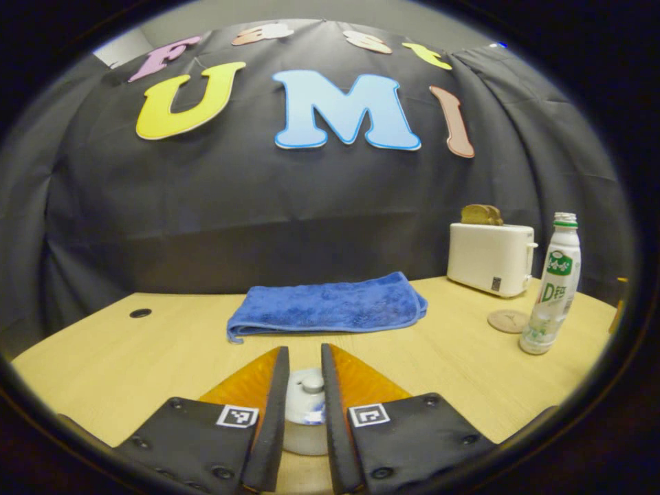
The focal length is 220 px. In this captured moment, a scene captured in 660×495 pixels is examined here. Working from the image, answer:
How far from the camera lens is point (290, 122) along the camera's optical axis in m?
0.445

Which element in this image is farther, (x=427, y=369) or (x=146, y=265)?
(x=146, y=265)

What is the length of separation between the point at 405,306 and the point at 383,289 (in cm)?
6.6

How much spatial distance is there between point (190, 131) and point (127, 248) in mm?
410

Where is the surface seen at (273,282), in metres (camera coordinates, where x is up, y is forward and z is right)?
(-0.095, 0.507, -0.135)

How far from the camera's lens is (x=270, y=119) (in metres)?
0.438

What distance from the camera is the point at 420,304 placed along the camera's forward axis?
0.382 m

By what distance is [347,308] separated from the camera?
353 millimetres

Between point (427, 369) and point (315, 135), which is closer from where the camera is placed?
point (427, 369)

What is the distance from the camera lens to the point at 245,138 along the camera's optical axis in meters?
0.435

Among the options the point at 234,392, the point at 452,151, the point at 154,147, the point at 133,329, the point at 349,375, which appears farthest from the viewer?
the point at 452,151

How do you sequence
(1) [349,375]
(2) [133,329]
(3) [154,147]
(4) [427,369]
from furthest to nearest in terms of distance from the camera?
(3) [154,147]
(2) [133,329]
(4) [427,369]
(1) [349,375]

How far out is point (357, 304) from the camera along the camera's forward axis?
0.364 meters

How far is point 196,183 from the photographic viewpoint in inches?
16.97

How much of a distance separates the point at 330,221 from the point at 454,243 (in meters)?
0.335

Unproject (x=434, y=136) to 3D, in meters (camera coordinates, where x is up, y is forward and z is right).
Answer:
(0.364, 0.514, 0.321)

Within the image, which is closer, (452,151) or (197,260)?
(197,260)

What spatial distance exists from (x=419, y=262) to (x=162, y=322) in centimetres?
63.5

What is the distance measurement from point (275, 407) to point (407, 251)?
20.86 inches

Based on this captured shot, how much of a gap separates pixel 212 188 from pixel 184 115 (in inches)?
11.05

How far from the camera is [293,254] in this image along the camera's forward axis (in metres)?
0.497

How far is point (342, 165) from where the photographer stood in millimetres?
479

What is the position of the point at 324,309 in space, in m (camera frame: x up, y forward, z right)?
(-0.116, 0.351, -0.008)
